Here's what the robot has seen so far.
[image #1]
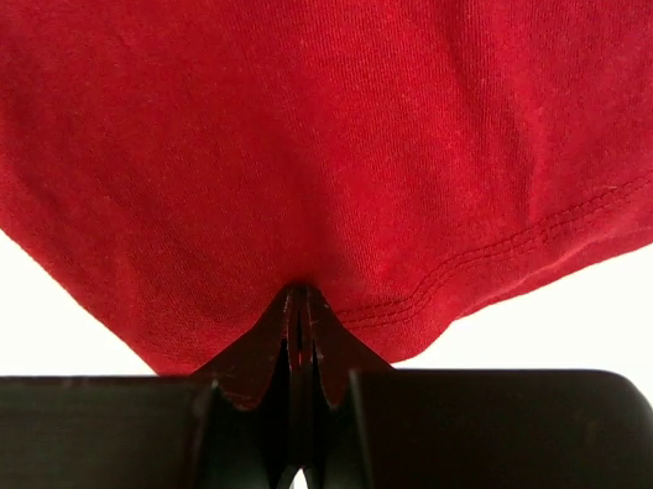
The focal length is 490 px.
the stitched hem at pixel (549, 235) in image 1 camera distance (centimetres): 14
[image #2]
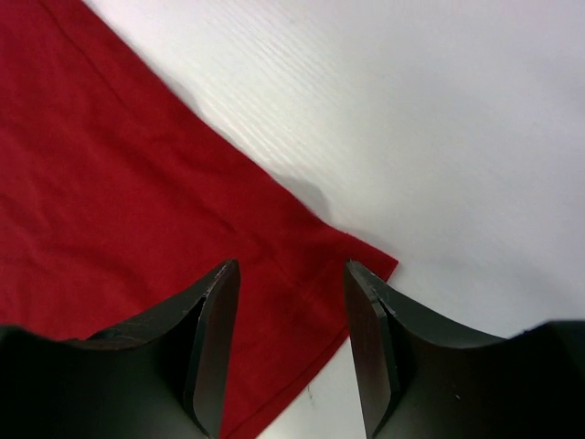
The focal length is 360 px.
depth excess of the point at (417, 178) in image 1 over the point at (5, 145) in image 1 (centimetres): 2
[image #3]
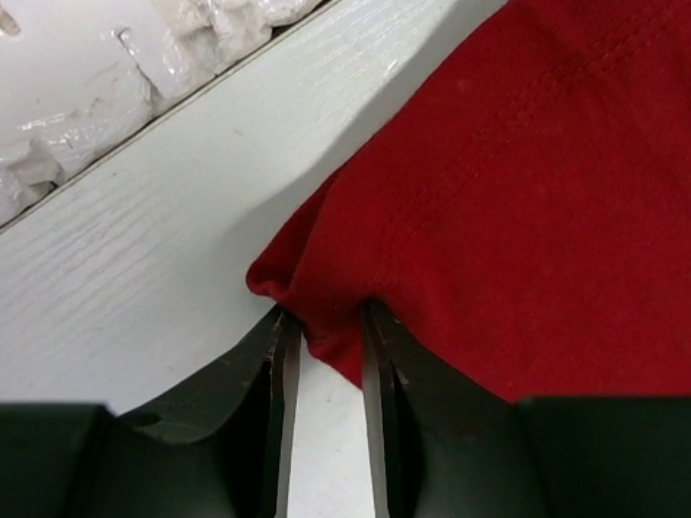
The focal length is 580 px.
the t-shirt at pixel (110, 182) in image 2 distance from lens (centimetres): 22
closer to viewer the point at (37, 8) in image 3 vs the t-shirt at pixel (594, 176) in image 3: point at (37, 8) in image 3
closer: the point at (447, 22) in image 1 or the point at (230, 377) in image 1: point at (230, 377) in image 1
